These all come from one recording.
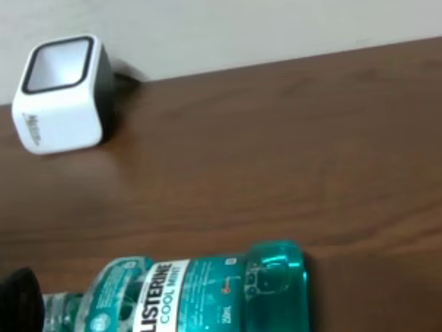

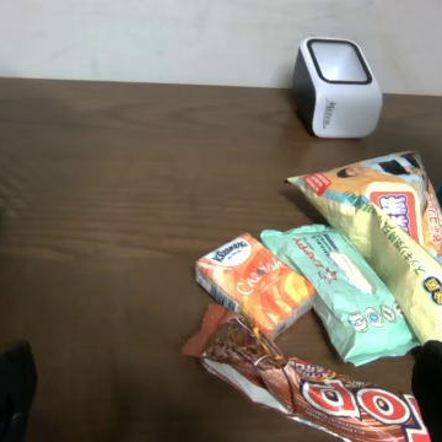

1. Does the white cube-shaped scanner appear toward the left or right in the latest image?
right
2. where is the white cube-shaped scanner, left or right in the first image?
left
